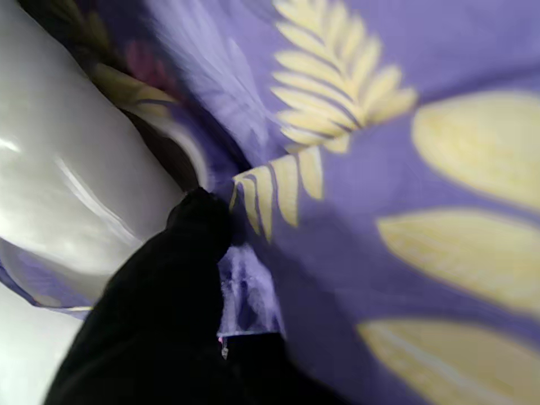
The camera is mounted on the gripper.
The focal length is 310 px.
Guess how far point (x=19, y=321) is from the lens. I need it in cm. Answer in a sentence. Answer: The range from the camera to point (x=19, y=321) is 54.1 centimetres.
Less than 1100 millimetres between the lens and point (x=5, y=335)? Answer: yep
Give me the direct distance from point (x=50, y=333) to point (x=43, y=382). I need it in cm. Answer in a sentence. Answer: The distance from point (x=50, y=333) to point (x=43, y=382) is 8.0 centimetres.
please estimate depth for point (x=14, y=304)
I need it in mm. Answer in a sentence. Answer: Point (x=14, y=304) lies at roughly 556 millimetres from the camera.
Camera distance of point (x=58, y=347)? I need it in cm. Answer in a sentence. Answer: The depth of point (x=58, y=347) is 51.8 centimetres.
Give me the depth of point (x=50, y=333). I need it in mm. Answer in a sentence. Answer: Point (x=50, y=333) lies at roughly 529 millimetres from the camera.
